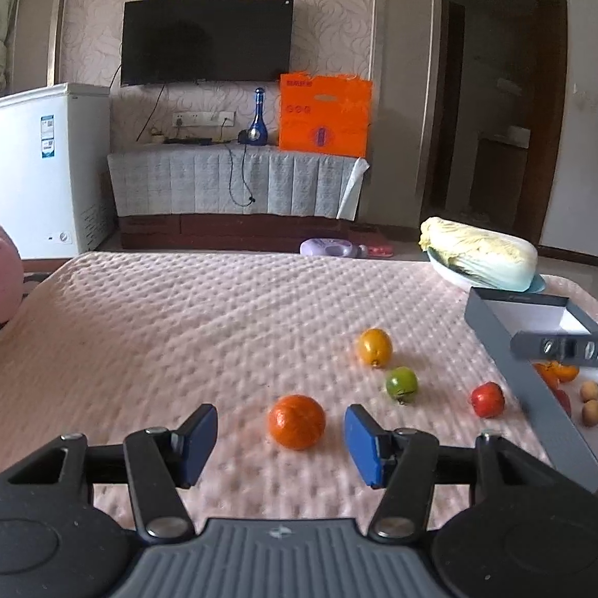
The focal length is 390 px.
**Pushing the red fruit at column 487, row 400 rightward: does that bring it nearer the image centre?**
No

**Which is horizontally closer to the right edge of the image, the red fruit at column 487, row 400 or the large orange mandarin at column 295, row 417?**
The red fruit

